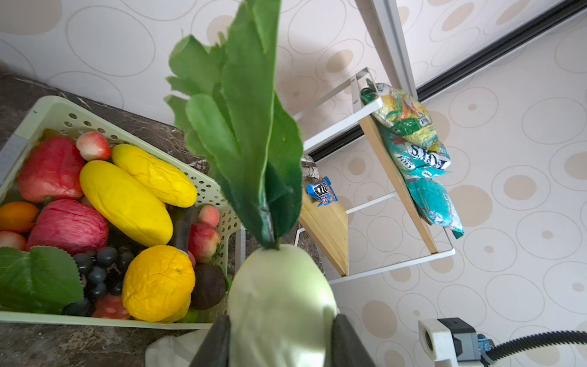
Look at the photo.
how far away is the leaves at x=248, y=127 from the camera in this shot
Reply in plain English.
That's 8.3 centimetres.
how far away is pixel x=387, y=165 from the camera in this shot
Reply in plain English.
That's 36.0 centimetres.
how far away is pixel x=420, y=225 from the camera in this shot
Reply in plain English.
That's 40.4 centimetres.
